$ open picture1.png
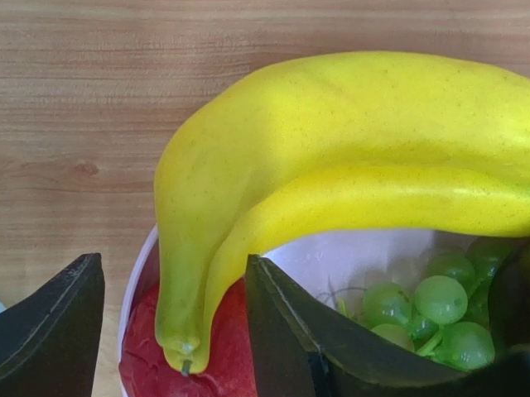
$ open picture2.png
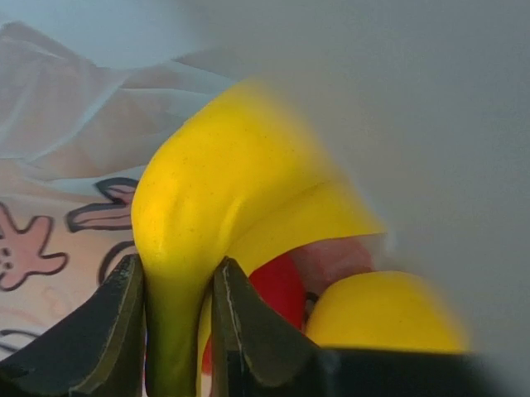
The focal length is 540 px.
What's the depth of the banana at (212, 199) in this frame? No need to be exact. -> 152 millimetres
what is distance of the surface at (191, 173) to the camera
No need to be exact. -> 153 millimetres
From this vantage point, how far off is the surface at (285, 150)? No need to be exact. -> 171 millimetres
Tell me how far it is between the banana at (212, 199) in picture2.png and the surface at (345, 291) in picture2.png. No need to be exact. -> 144 millimetres
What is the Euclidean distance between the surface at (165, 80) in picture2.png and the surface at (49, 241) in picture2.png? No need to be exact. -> 110 millimetres
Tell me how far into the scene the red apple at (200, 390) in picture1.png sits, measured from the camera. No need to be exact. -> 162 millimetres
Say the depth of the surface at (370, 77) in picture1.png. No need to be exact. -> 162 millimetres
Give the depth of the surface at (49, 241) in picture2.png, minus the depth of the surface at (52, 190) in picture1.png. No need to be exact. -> 74 millimetres
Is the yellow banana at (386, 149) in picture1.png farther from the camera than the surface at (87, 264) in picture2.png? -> Nope
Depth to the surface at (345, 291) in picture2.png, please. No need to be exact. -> 277 millimetres
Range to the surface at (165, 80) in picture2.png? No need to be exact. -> 275 millimetres
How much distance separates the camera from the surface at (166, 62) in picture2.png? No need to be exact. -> 274 millimetres
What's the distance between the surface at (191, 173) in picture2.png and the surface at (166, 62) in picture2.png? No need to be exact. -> 141 millimetres
